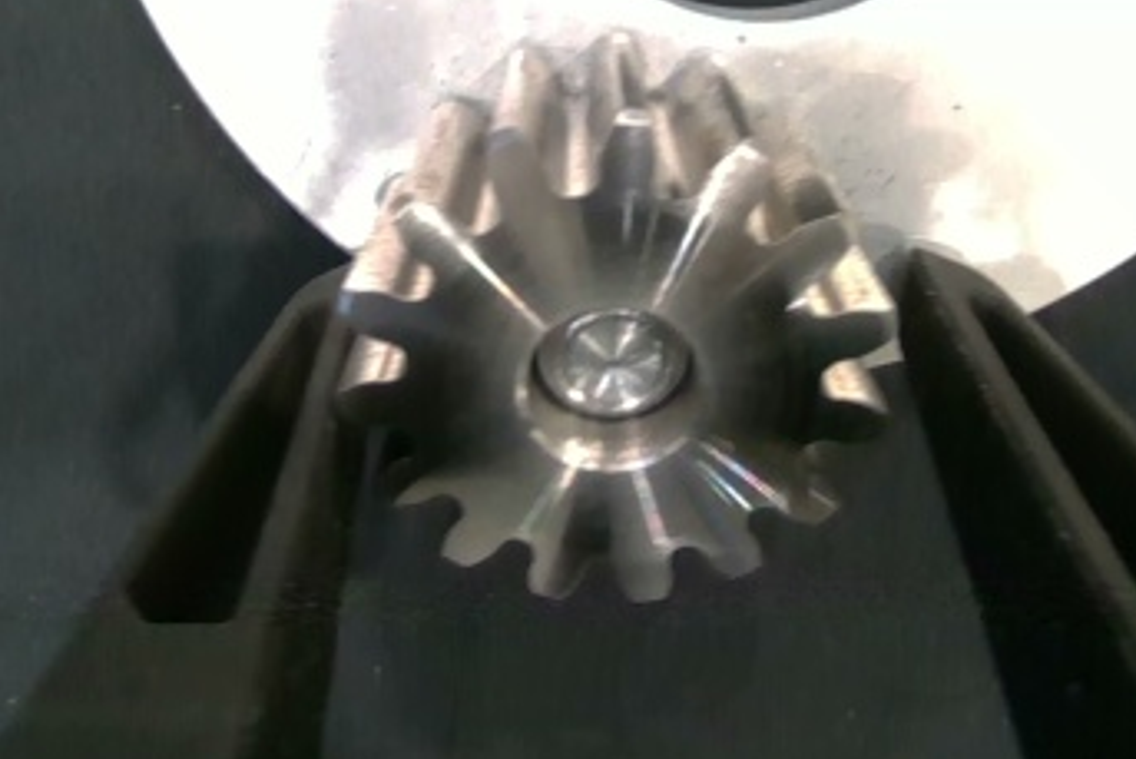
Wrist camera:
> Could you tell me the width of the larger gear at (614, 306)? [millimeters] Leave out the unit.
47
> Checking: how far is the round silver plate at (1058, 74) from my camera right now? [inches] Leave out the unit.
4.3
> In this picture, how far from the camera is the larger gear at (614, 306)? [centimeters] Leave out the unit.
9.5
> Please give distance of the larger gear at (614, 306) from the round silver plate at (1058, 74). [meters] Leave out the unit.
0.054
